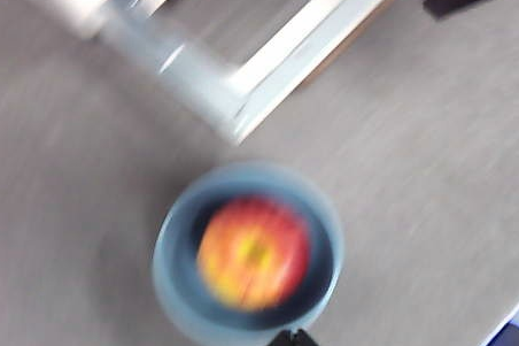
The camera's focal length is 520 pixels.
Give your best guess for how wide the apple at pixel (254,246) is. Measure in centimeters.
7.2 centimeters.
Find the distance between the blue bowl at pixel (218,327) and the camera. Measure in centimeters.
34.4 centimeters.
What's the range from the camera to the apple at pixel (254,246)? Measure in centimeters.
33.6 centimeters.
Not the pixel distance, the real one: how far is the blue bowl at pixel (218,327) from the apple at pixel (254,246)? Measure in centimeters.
5.9 centimeters.
